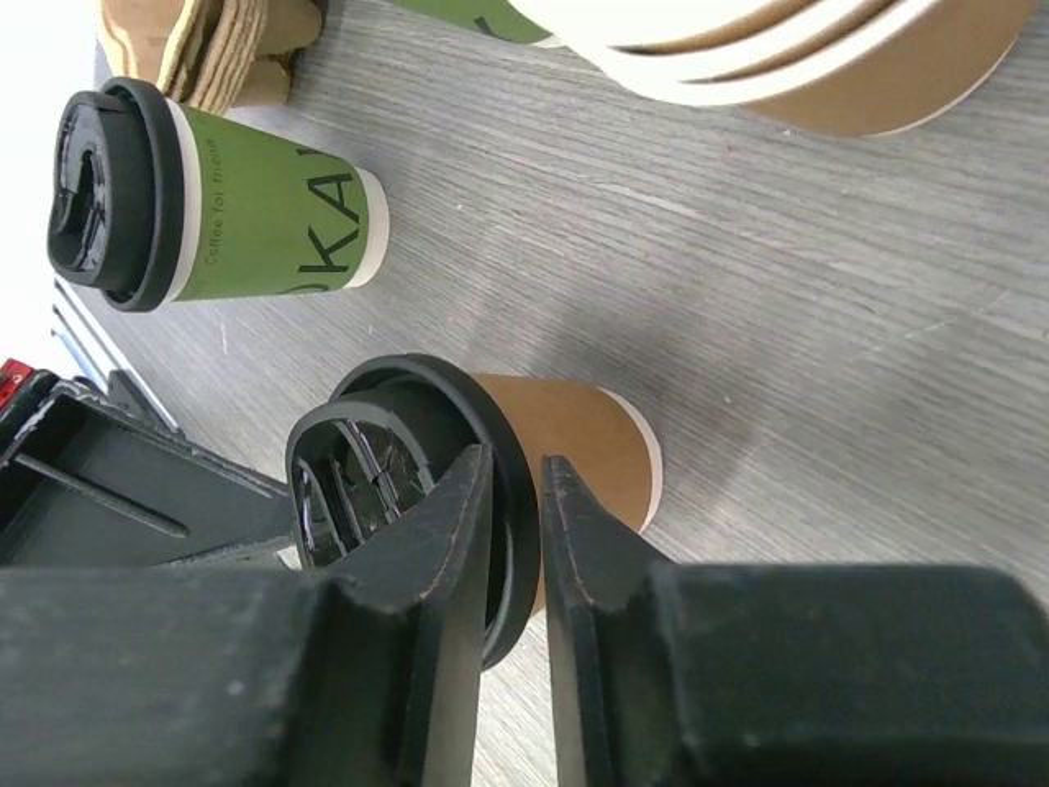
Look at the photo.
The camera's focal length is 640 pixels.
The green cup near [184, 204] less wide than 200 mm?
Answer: Yes
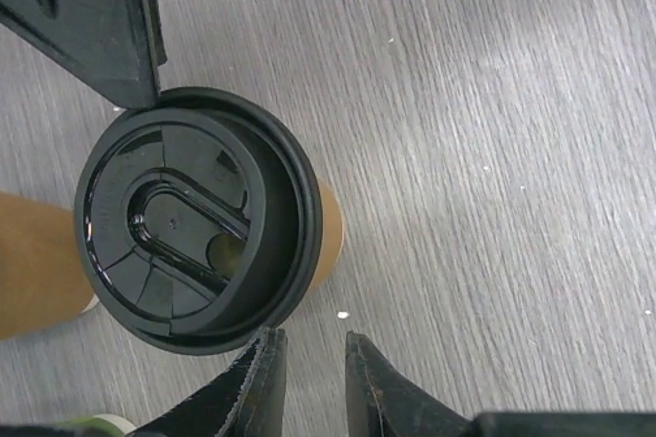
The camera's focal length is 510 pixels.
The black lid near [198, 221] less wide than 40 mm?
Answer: No
